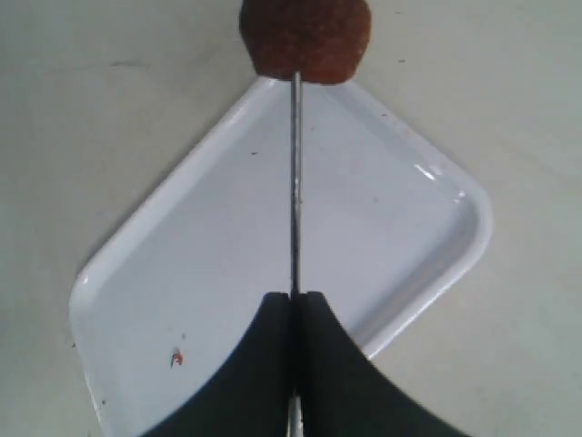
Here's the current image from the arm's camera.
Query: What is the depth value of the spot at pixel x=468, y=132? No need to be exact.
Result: 23 centimeters
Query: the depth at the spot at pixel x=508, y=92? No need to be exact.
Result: 23 centimeters
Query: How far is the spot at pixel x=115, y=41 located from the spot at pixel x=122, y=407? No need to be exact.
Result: 33 centimeters
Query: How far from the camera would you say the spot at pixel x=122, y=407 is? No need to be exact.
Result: 28 centimeters
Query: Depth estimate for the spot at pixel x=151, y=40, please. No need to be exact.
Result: 40 centimeters
